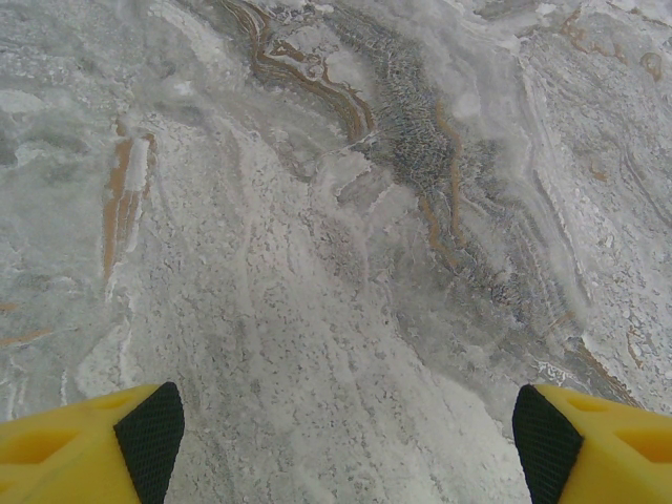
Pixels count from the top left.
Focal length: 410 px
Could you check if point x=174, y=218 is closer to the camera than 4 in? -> No.
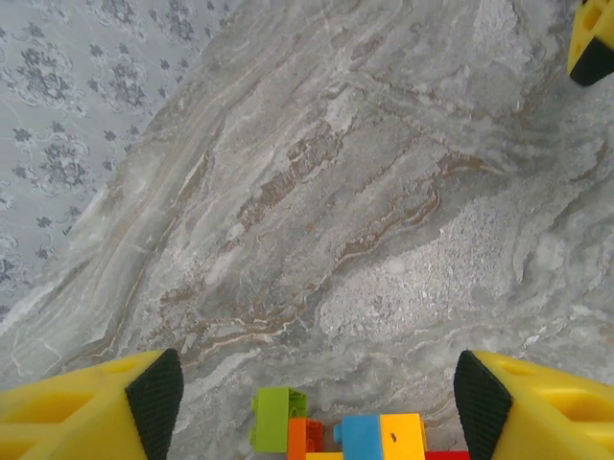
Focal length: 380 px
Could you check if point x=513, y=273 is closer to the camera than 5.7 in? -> No.
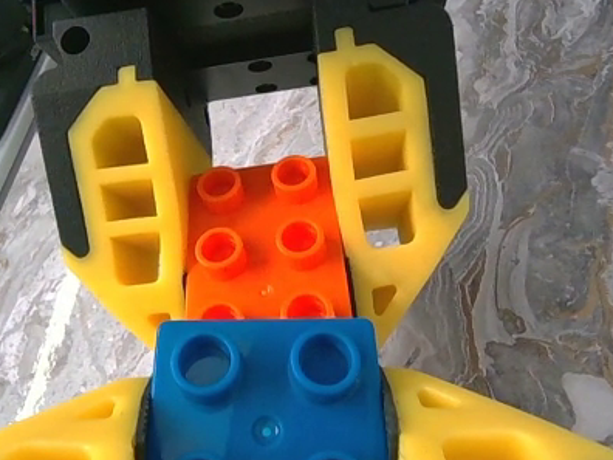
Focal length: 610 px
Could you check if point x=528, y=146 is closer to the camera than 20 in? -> Yes.
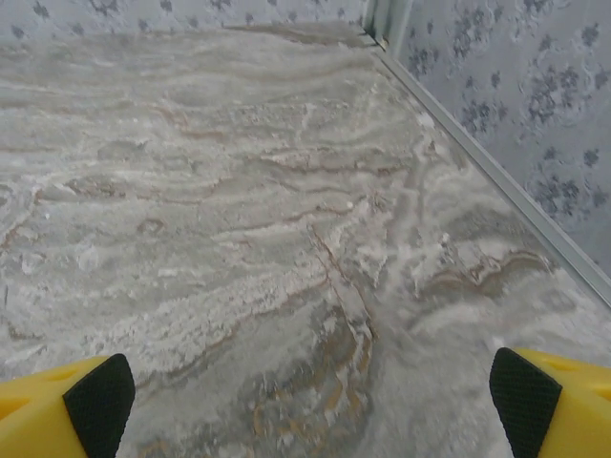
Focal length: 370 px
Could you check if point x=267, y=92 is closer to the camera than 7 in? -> No.
